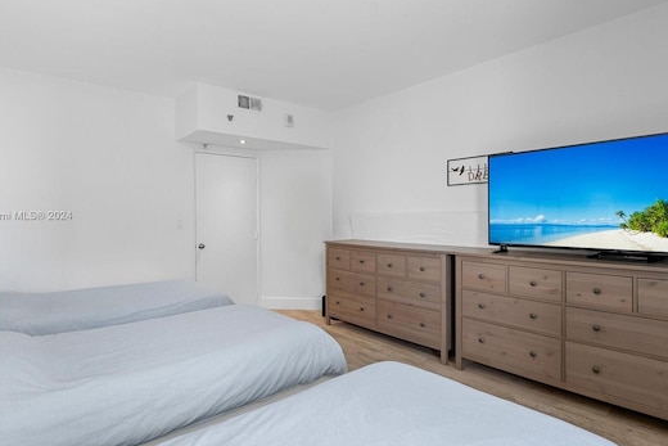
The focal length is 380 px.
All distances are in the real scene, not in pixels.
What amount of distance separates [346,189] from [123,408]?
147 inches

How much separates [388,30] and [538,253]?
6.65 ft

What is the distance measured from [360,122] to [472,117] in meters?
1.48

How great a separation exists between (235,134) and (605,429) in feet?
12.5

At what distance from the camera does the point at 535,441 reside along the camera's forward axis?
1.07 meters

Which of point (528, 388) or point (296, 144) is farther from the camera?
point (296, 144)

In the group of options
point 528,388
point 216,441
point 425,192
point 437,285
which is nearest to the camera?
point 216,441

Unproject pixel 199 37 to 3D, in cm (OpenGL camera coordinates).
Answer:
(-101, 140, -279)

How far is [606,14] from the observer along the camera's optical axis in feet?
8.69

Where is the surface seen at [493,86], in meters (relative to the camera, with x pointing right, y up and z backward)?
(1.41, 1.21, -3.39)

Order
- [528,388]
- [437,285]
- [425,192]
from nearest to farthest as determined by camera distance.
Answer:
1. [528,388]
2. [437,285]
3. [425,192]

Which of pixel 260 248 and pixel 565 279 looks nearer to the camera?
pixel 565 279

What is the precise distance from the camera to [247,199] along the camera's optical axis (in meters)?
4.87

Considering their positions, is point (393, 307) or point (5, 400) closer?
point (5, 400)

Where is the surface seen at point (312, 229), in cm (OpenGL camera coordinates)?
(-29, -8, -505)

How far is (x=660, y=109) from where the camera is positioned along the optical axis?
8.43 ft

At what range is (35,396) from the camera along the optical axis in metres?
1.36

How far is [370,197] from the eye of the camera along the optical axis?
179 inches

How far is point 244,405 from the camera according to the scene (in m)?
1.82

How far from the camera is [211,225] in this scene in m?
4.54

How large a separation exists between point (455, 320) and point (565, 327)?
2.80ft

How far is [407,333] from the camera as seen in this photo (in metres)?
3.53

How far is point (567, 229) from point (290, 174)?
10.7ft
